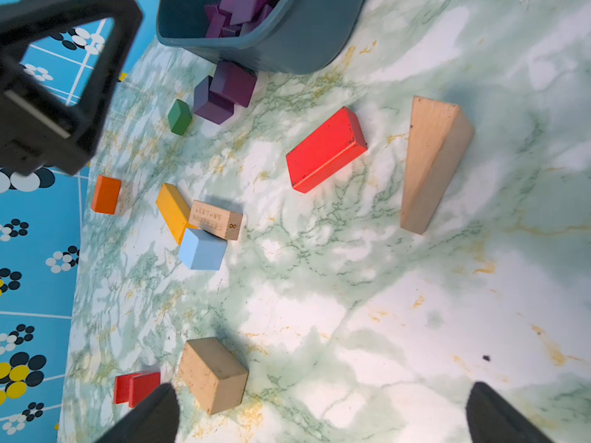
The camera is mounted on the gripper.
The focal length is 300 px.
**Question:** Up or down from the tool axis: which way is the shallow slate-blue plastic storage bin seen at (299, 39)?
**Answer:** Move up.

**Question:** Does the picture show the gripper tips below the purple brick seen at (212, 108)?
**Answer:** Yes.

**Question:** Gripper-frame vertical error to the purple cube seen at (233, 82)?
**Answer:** The gripper should go 3.1 in up.

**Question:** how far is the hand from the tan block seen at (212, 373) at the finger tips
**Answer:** Distance is 6.4 in.

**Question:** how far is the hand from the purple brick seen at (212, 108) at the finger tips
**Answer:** Distance is 11.2 in.

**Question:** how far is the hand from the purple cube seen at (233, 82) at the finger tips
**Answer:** Distance is 10.6 in.

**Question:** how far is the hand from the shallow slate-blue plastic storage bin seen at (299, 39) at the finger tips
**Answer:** Distance is 7.9 in.

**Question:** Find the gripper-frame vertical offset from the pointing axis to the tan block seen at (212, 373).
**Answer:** It's 4.2 in down in the gripper's frame.

